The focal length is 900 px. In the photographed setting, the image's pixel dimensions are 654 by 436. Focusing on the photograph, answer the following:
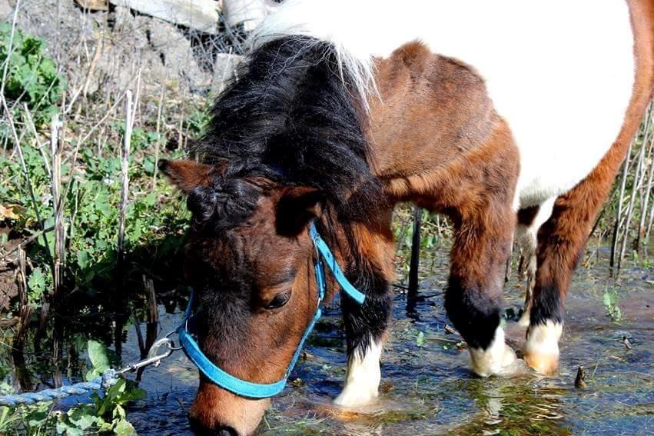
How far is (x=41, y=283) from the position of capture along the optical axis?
482cm

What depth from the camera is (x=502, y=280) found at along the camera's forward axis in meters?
4.19

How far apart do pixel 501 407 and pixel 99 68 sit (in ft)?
15.2

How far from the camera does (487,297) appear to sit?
4.08 m

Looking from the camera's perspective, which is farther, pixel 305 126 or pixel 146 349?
pixel 146 349

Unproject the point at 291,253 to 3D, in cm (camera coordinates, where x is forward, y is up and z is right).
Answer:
(317, -13, -13)

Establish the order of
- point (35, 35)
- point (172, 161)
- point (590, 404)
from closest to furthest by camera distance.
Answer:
1. point (172, 161)
2. point (590, 404)
3. point (35, 35)

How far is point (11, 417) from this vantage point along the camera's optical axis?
3.55 metres

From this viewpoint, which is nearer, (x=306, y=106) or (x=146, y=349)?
(x=306, y=106)

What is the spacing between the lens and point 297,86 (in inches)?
134

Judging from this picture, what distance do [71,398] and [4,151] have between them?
267 centimetres

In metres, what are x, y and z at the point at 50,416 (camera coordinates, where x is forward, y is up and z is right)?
(3.50, -0.78, -1.08)

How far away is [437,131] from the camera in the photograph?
372 centimetres

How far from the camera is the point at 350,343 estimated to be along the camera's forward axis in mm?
4231

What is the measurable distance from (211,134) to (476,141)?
116cm

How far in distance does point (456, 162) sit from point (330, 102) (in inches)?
27.7

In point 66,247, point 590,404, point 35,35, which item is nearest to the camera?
point 590,404

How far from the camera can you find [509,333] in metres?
5.47

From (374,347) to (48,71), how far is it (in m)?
3.69

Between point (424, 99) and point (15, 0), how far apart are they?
16.6 ft

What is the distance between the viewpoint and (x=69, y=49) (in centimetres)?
720

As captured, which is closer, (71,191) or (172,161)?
(172,161)

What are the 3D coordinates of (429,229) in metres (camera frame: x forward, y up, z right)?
(7.04, -0.09, 0.81)
